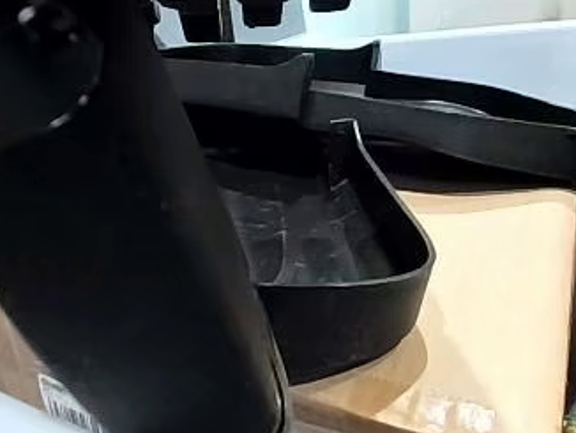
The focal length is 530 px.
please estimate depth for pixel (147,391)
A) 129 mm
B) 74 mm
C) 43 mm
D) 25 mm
B) 74 mm
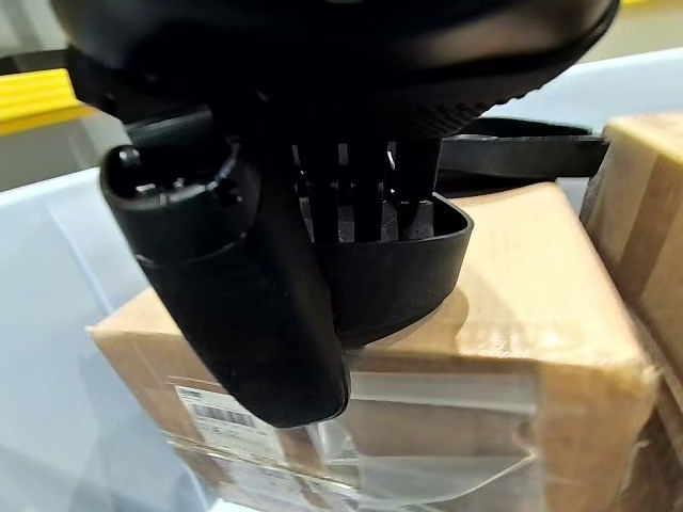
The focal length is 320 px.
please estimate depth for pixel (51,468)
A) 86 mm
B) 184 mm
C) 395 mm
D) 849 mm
B) 184 mm
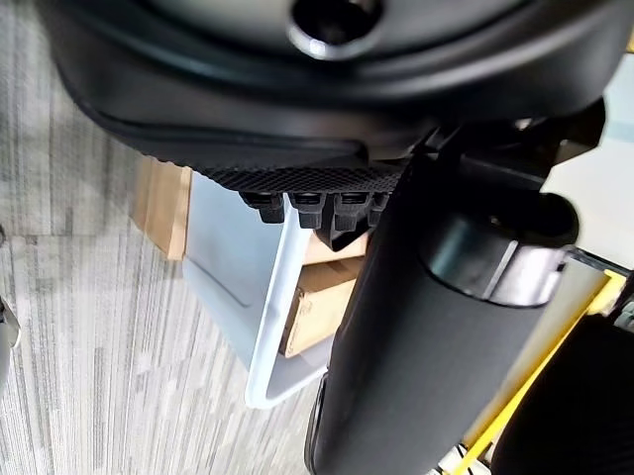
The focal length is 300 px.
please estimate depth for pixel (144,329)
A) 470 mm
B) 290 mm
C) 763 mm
C) 763 mm
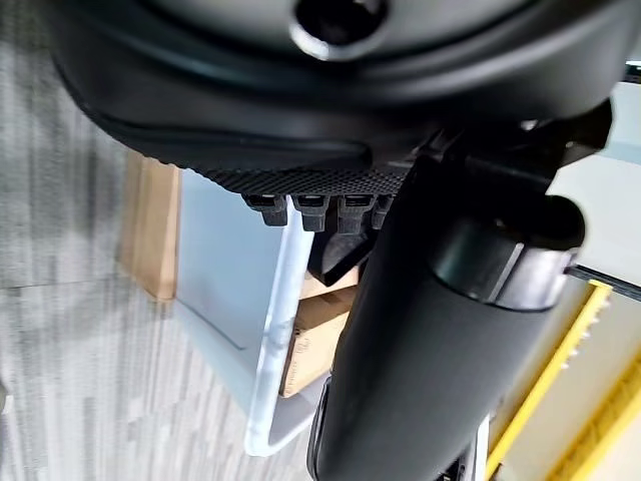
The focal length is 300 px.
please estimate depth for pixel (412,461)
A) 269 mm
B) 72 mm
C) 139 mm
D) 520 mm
B) 72 mm
